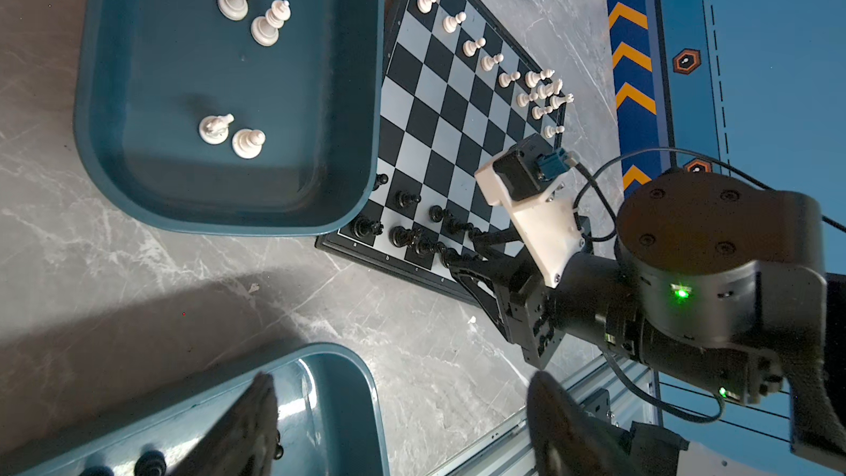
Suppose another picture is butted against this photo's left edge. Is the white pawn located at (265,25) nearer that shared border than the opposite edge?
A. yes
B. no

A

To push the teal tray located at (173,63) off the farther of the photo's left and right edges, which side of it do I poke, right or left?
A. left
B. right

A

